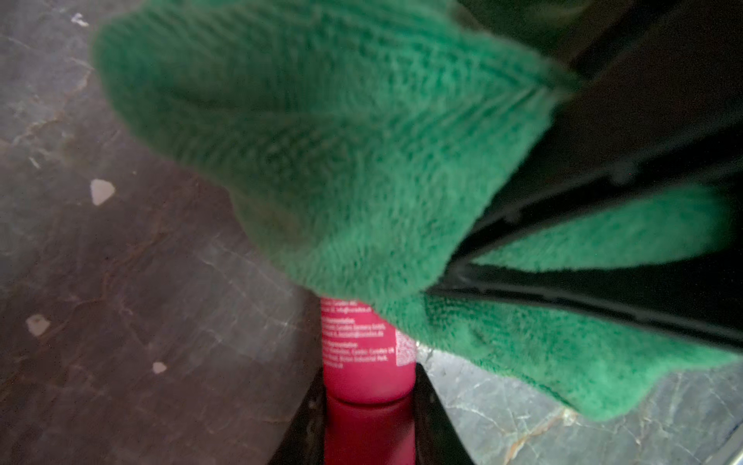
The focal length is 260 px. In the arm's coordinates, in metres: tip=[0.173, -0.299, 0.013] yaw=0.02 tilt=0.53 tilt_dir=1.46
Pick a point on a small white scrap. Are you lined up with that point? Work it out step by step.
Small white scrap: at (101, 188)
Going straight down, the gripper lands at: (369, 378)
Gap right in the picture ≈ -0.098 m
Gap up in the picture ≈ 0.065 m
Picture right, in the arm's axes = (cos(yaw), sin(yaw)) = (cos(0.02), sin(0.02)) = (1.000, 0.020)
Picture up, in the arm's axes = (-sin(yaw), cos(yaw)) = (-0.020, 1.000)
Move = gap right × picture right + gap up × picture up = -0.098 × (1.000, 0.020) + 0.065 × (-0.020, 1.000) = (-0.099, 0.063) m
Goal = tip + move = (0.173, -0.299) + (-0.099, 0.063) = (0.074, -0.236) m
Distance to move = √((-0.099)² + 0.063²) = 0.117 m
Lined up (within 0.02 m)? 0.117 ≥ 0.02, so no
